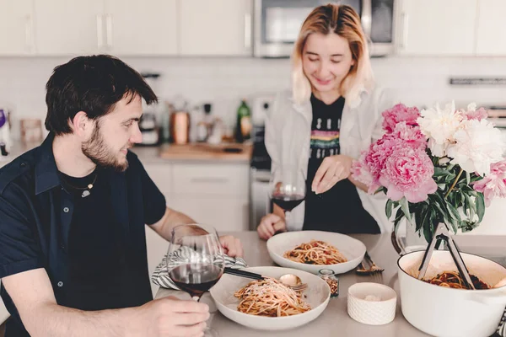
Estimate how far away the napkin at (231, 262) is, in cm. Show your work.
Opposite edges: (155, 267), (244, 268)
Actual size ≈ 22.8 cm
Size in pixels = √((244 − 155)² + (268 − 267)²) = 89 px
Focal length ≈ 530 px
Distance = focal length × actual size ÷ size in pixels = 530 × 22.8 ÷ 89 = 135.8 cm
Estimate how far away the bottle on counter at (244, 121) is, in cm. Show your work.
Opposite edges: (245, 100), (240, 142)
Actual size ≈ 29.3 cm
Size in pixels = √((245 − 240)² + (142 − 100)²) = 42 px
Distance = focal length × actual size ÷ size in pixels = 530 × 29.3 ÷ 42 = 369.7 cm
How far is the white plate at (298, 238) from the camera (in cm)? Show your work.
Opposite edges: (266, 248), (366, 251)
Actual size ≈ 30.4 cm
Size in pixels = √((366 − 266)² + (251 − 248)²) = 100 px
Distance = focal length × actual size ÷ size in pixels = 530 × 30.4 ÷ 100 = 161.1 cm
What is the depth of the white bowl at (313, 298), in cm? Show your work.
Opposite edges: (209, 293), (330, 293)
Actual size ≈ 28.7 cm
Size in pixels = 330 − 209 = 121 px
Distance = focal length × actual size ÷ size in pixels = 530 × 28.7 ÷ 121 = 125.7 cm
